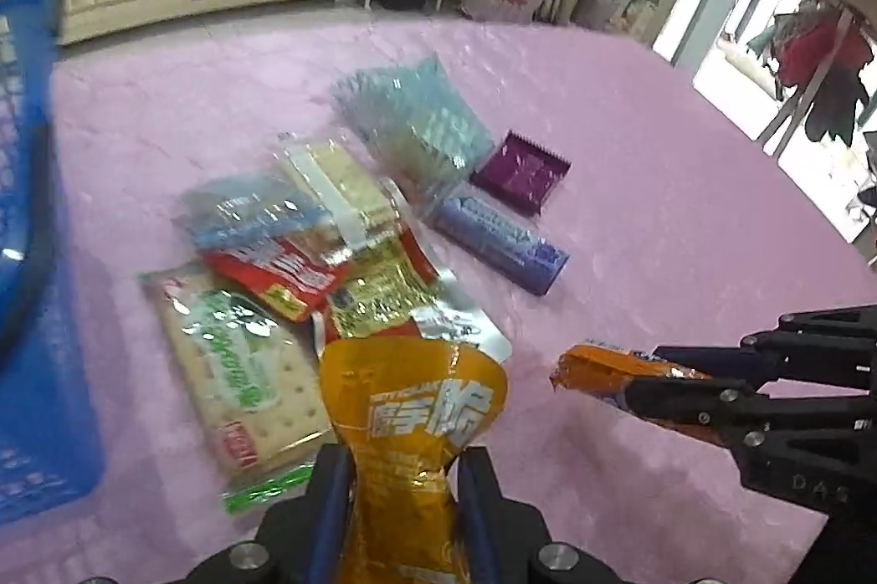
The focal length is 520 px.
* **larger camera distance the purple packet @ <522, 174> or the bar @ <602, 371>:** the purple packet
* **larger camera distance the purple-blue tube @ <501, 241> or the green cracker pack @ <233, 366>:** the purple-blue tube
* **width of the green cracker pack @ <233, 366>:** 2.0 in
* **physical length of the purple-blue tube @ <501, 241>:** 2.9 in
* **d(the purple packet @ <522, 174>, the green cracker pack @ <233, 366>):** 8.7 in
